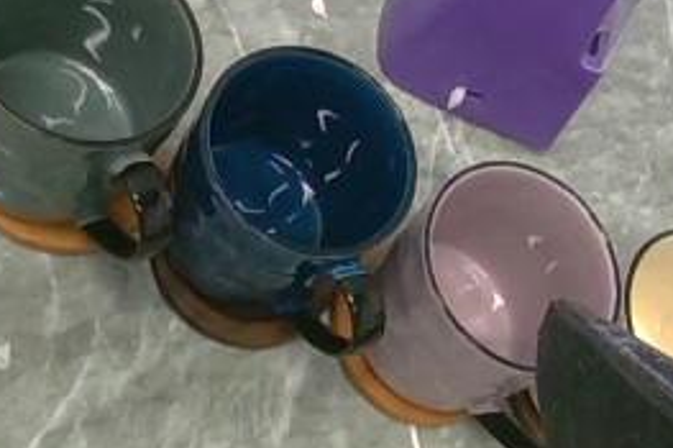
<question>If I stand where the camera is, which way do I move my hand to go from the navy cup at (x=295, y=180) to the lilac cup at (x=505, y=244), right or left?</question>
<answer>right</answer>
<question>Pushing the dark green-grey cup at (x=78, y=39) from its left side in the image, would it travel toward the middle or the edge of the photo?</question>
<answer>the middle</answer>
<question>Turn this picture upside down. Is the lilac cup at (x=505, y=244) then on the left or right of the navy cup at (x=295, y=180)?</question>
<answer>left</answer>
